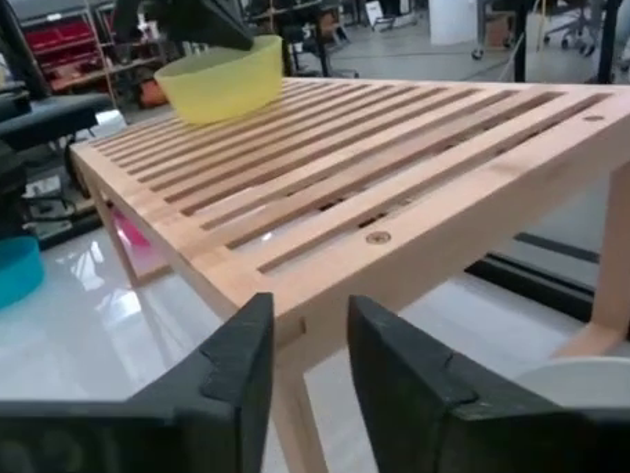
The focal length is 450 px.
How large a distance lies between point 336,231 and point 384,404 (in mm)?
99

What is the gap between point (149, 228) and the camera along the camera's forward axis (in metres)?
0.219

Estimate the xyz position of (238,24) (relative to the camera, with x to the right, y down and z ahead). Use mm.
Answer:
(-77, -210, 440)

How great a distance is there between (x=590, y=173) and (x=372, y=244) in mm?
132

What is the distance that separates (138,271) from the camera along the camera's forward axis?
0.533 m

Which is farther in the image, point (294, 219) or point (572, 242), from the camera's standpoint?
point (572, 242)

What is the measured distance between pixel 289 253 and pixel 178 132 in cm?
26.8

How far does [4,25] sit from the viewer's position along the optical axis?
4.307 ft

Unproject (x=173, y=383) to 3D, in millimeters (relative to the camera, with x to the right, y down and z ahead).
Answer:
(-20, 21, 63)

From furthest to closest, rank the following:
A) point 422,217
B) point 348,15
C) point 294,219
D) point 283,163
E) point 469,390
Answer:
1. point 348,15
2. point 283,163
3. point 294,219
4. point 422,217
5. point 469,390

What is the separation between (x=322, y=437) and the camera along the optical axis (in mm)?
305

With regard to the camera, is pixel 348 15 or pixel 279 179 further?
pixel 348 15

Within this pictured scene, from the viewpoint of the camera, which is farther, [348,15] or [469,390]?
[348,15]

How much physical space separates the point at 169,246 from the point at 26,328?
1.287 ft

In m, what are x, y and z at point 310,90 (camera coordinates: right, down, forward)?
(-0.006, -0.138, 0.429)

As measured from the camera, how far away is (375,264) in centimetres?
15.0

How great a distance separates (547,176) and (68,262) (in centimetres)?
61.3

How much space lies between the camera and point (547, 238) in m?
1.923

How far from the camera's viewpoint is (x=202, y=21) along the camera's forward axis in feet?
1.401

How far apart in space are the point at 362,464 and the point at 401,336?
23.7 centimetres

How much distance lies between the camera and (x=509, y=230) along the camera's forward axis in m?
0.195

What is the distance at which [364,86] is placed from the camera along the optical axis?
0.395 meters

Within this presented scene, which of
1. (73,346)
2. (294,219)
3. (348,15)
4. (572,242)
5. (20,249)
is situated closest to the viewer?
(294,219)
